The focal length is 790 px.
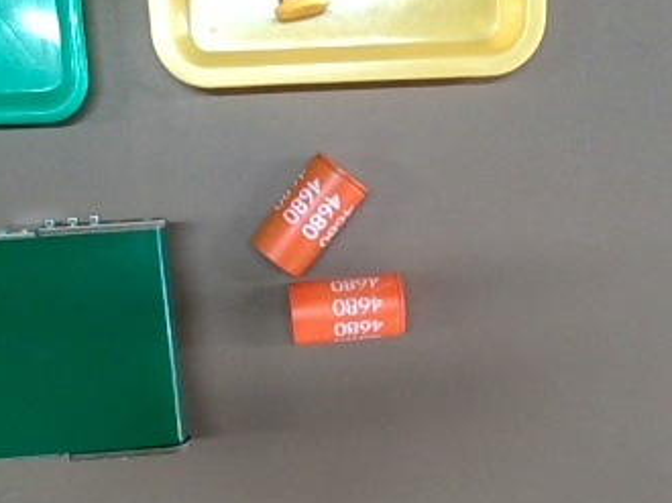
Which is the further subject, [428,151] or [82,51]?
[428,151]

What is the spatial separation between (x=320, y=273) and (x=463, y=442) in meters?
0.179

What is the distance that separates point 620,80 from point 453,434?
29.3 cm

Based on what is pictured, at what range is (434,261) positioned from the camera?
596mm

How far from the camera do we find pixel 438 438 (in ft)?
2.028

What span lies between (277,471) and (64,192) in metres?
0.267

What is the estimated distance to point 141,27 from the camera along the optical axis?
1.826 ft

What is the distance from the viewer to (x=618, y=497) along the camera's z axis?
637mm

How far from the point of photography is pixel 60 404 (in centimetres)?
52.2

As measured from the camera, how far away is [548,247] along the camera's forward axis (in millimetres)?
600

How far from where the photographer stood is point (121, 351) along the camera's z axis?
0.521m

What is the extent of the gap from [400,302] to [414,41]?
0.604 ft

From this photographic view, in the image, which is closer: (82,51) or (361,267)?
(82,51)

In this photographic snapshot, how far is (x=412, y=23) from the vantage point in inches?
22.42

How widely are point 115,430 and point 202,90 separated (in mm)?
245

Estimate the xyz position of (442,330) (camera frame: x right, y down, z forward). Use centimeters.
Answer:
(8.2, 6.2, 60.5)

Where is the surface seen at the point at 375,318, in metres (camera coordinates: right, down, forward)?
(0.028, 0.048, 0.558)

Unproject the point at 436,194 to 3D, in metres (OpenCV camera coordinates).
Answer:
(0.074, -0.041, 0.589)

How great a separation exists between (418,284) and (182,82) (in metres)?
0.225

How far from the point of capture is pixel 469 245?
0.596 metres

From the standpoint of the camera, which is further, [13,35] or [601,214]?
[601,214]
